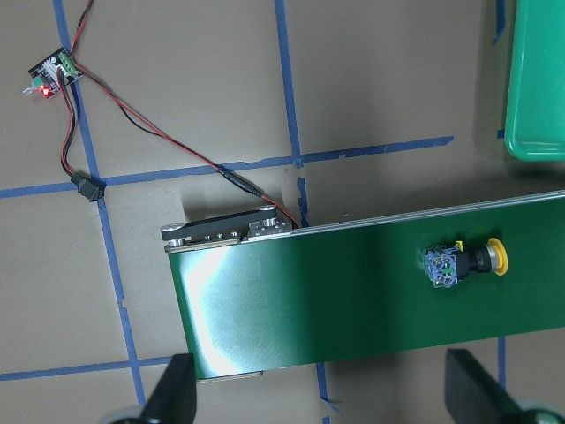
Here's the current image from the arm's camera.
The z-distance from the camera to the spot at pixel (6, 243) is 19.7 inches.
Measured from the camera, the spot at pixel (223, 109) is 18.6 inches away.
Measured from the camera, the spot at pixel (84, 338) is 20.7 inches away.
